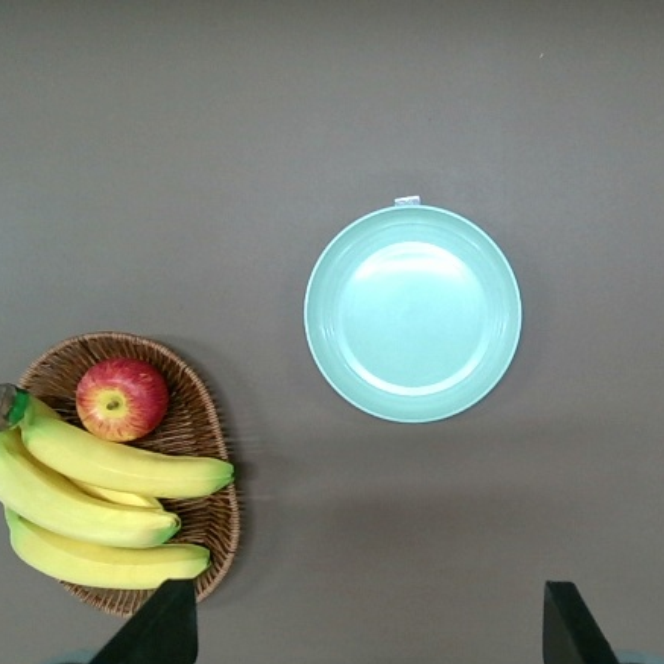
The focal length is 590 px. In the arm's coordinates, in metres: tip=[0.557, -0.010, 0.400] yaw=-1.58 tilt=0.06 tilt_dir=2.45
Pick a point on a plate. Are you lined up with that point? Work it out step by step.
Plate: pixel (412, 310)
Going straight down, the gripper lands at: (414, 380)
Offset right in the picture ≈ -0.001 m
Offset up in the picture ≈ 0.065 m
Picture right, in the arm's axes = (cos(yaw), sin(yaw)) = (cos(-1.58), sin(-1.58)) = (-0.009, -1.000)
Picture up, in the arm's axes = (-sin(yaw), cos(yaw)) = (1.000, -0.009)
Move = offset right × picture right + offset up × picture up = -0.001 × (-0.009, -1.000) + 0.065 × (1.000, -0.009) = (0.065, 0.000) m
New position = tip + move = (0.557, -0.010) + (0.065, 0.000) = (0.622, -0.010) m
Distance to move = √(0.065² + 0.000²) = 0.065 m
Lined up (within 0.02 m)? 0.065 ≥ 0.02, so no
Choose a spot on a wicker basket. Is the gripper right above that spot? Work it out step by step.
Wicker basket: pixel (189, 432)
Going straight down, the gripper lands at: (414, 380)
Offset right in the picture ≈ -0.216 m
Offset up in the picture ≈ -0.045 m
Picture right, in the arm's axes = (cos(yaw), sin(yaw)) = (cos(-1.58), sin(-1.58)) = (-0.009, -1.000)
Picture up, in the arm's axes = (-sin(yaw), cos(yaw)) = (1.000, -0.009)
Move = offset right × picture right + offset up × picture up = -0.216 × (-0.009, -1.000) + (-0.045) × (1.000, -0.009) = (-0.043, 0.216) m
New position = tip + move = (0.557, -0.010) + (-0.043, 0.216) = (0.514, 0.206) m
Distance to move = √((-0.043)² + 0.216²) = 0.220 m
Lined up (within 0.02 m)? 0.220 ≥ 0.02, so no
